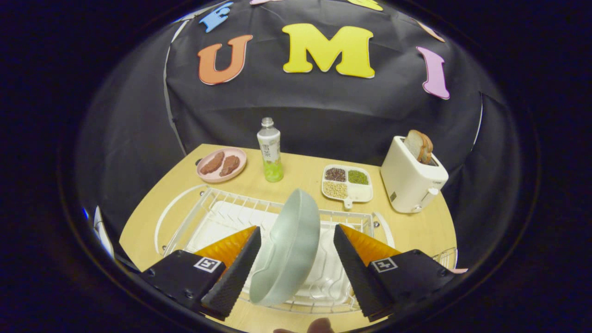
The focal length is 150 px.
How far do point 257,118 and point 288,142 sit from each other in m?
0.19

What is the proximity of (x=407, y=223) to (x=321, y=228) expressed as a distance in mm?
278

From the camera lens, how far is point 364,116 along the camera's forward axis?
0.51 metres

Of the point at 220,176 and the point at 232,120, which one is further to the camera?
the point at 232,120

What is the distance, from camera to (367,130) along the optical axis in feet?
1.79

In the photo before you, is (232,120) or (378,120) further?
(232,120)

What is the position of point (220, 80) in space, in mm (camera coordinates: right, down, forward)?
(-353, -461, 465)

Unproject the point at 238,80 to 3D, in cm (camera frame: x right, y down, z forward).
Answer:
(-26.1, -43.8, 47.2)

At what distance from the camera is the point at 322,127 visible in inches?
22.89

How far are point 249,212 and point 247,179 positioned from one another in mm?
169

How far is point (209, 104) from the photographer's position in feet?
1.82

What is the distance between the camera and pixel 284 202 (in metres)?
0.41

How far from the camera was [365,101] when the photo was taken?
1.546 feet

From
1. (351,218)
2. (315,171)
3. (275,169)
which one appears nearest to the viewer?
(351,218)

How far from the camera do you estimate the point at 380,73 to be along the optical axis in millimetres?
375

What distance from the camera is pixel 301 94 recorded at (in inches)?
19.71

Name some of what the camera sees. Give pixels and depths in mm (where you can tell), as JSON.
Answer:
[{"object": "dish rack", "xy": [212, 208], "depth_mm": 357}, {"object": "plate", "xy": [289, 249]}]

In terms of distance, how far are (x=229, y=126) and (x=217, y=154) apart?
174 millimetres
